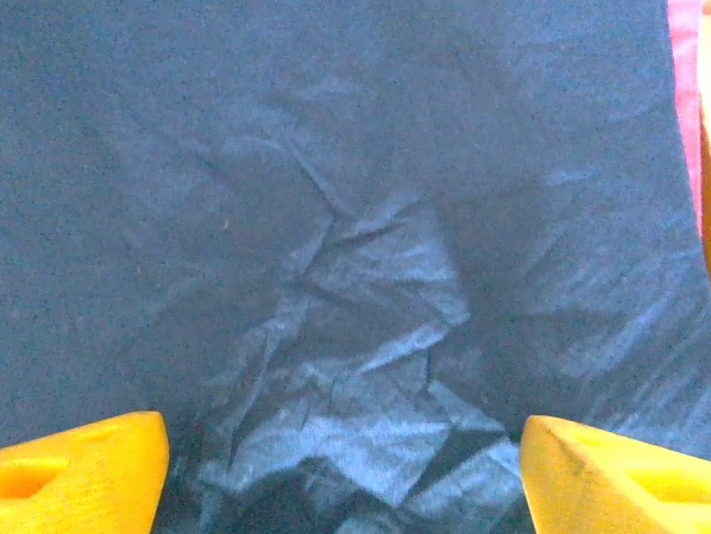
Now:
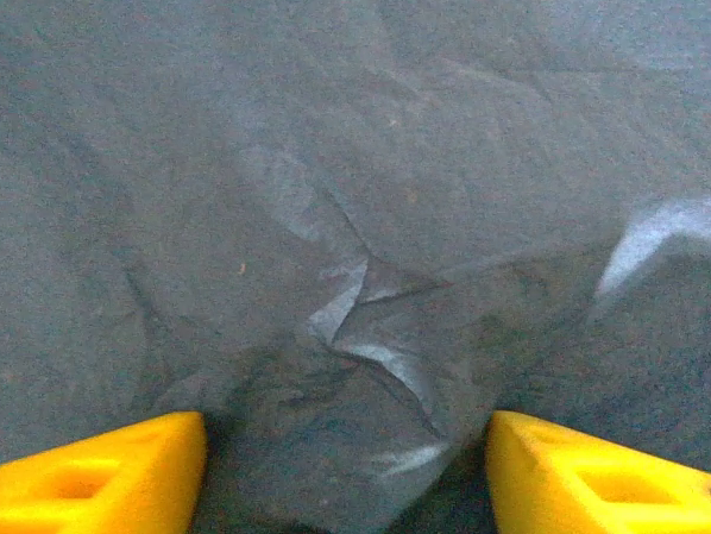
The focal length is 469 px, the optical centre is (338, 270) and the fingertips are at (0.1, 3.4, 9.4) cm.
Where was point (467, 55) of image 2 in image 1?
[403, 51]
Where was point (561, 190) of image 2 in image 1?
[473, 154]
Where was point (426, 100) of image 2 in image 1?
[371, 91]
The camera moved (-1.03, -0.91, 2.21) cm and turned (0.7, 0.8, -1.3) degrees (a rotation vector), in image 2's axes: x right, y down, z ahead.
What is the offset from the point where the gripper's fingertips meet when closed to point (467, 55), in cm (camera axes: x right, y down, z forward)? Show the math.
In image 1: (403, 51)
Lens distortion: small
Without the rotation = (403, 51) rotated by (-0.7, -0.8, 1.3) degrees = (401, 60)
Shift in x = 401 - 467 = -66 px
Pixels from centre = 401 - 338 = 63 px
Depth = (focal length · move right - pixels from centre · move ahead) / shift = (469 · (-1.03) - 63 · 2.21) / (-66) = (-483.07 - 139.23) / (-66) = -622.3 / (-66) = 9.4 cm
Right of the camera = (x - centre x) · depth / focal length = (467 - 338) · 9.4 / 469 = 2.6 cm
Down from the camera = (y - centre y) · depth / focal length = (55 - 270) · 9.4 / 469 = -4.3 cm
From the fingertips = (right, down, depth) - fingertips = (2.6, -4.3, 9.4) - (0.1, 3.4, 9.4) = (2.5, -7.7, 0.0) cm
Is that point where the fingertips would close? no
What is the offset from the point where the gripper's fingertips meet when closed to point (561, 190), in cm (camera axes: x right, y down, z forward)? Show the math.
In image 1: (473, 154)
Lens distortion: small
Without the rotation = (473, 154) rotated by (-0.7, -0.8, 1.3) degrees = (468, 163)
Shift in x = 468 - 561 = -93 px
Pixels from centre = 468 - 338 = 130 px
Depth = (focal length · move right - pixels from centre · move ahead) / shift = (469 · (-1.03) - 130 · 2.21) / (-93) = (-483.07 - 287.3) / (-93) = -770.37 / (-93) = 8.3 cm
Right of the camera = (x - centre x) · depth / focal length = (561 - 338) · 8.3 / 469 = 3.9 cm
Down from the camera = (y - centre y) · depth / focal length = (190 - 270) · 8.3 / 469 = -1.4 cm
From the fingertips = (right, down, depth) - fingertips = (3.9, -1.4, 8.3) - (0.1, 3.4, 9.4) = (3.8, -4.8, -1.1) cm
Is that point where the fingertips would close? no
